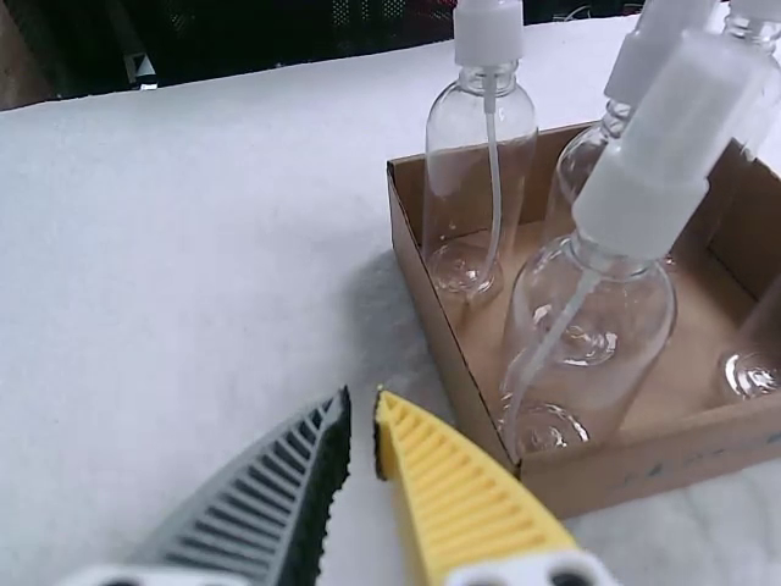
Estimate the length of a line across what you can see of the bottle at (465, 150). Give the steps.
True span ≈ 4.3 cm
Edge pixels: (427, 149), (533, 152)
Apparent span = sqrt((533 - 427)^2 + (152 - 149)^2) = 106 px
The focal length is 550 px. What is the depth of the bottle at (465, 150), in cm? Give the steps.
Distance = focal length * true span / apparent span = 550 * 4.3 / 106 = 22.3 cm
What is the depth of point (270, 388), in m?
0.249
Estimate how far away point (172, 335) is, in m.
0.272
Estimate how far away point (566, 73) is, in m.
0.425
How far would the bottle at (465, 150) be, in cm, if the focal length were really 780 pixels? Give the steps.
Distance = focal length * true span / apparent span = 780 * 4.3 / 106 = 31.6 cm
